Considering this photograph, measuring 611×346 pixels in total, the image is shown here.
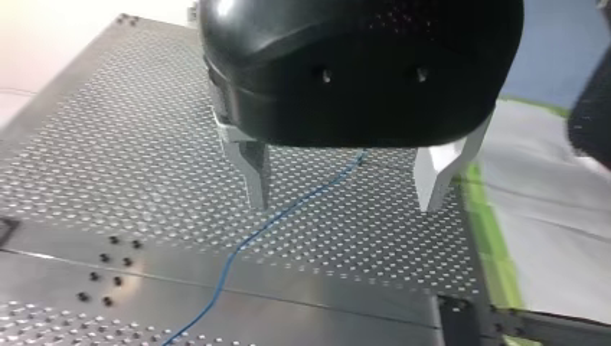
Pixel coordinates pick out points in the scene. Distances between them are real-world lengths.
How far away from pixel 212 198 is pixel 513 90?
35.77 inches

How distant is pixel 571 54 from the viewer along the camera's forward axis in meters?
1.255

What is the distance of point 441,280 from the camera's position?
639mm

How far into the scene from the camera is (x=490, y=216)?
76.1cm

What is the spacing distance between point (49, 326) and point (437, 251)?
20.74 inches

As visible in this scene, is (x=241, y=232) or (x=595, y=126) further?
(x=595, y=126)

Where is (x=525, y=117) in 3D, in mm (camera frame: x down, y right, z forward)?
(-167, 519, 1064)

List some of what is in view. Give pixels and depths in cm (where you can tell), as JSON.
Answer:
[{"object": "perforated table", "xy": [108, 166], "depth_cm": 69.3}, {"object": "blue cable", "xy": [262, 229]}]

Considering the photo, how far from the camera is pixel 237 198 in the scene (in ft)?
2.263

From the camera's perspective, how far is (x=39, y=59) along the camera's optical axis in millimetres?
1704

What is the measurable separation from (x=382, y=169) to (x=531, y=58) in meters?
0.739

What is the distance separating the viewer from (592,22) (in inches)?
52.19

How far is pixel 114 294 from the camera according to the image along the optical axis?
536 mm

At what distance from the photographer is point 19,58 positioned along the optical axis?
5.588ft

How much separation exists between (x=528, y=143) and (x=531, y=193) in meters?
0.194

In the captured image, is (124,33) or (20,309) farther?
(124,33)

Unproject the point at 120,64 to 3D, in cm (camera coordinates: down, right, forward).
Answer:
(-25.4, -39.4, 91.2)

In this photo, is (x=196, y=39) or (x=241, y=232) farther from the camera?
(x=196, y=39)
